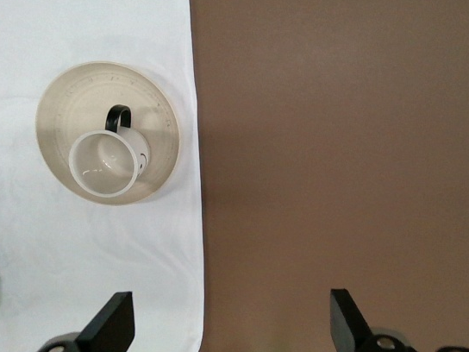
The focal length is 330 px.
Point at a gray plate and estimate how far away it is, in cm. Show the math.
Position in the image: (70, 110)
Edges: (55, 80), (161, 186)
Span in pixels = √((161 − 55)² + (186 − 80)²) = 150 px
Physical span ≈ 23.0 cm
Distance from the camera = focal length × physical span / span in pixels = 330 × 23.0 / 150 = 50.6 cm
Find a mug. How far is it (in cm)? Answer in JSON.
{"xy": [106, 167], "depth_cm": 55.3}
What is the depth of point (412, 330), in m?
0.634
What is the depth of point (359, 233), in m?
0.586
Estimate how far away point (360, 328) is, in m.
0.115
